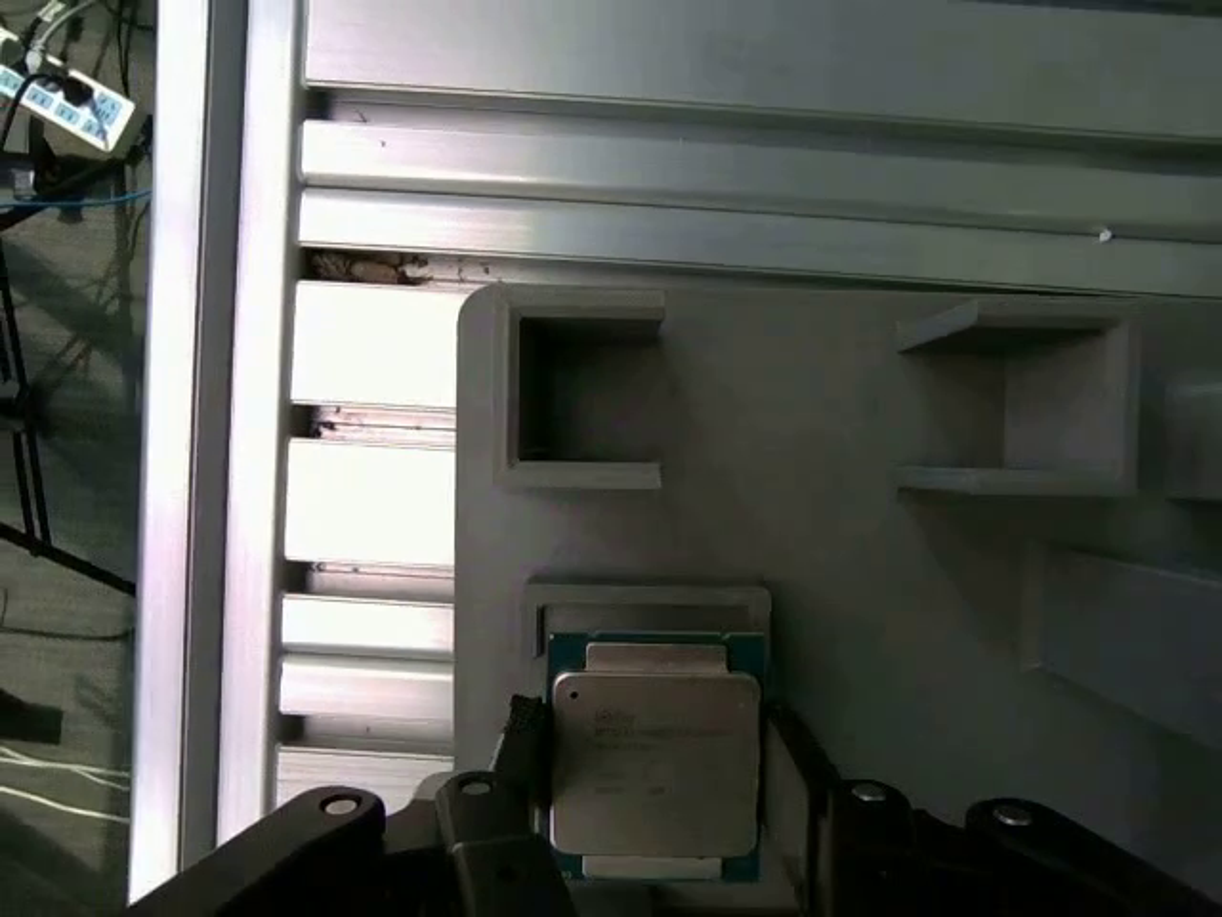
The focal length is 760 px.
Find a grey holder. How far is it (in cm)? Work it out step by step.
Pixel: (1054, 363)
Edges: (1018, 298), (1018, 493)
Apparent size = 493 - 298 = 195 px
True size: about 3.8 cm
Depth = focal length * true size / apparent size = 760 * 3.8 / 195 = 14.8 cm
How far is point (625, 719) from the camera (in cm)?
15.2
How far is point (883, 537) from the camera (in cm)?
18.6
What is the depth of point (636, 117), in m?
0.190
